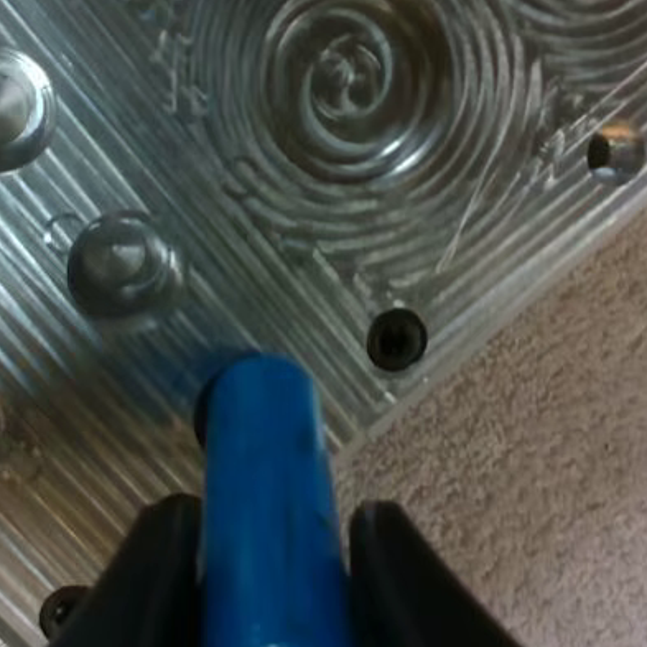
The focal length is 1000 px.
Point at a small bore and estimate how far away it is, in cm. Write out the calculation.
Location: (399, 331)
Edges: (397, 308), (397, 371)
Span in pixels = 371 - 308 = 63 px
Physical span ≈ 1.0 cm
Distance = focal length * physical span / span in pixels = 1000 * 1.0 / 63 = 15.9 cm
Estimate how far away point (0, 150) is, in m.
0.145
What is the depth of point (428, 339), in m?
0.165
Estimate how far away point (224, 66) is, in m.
0.150
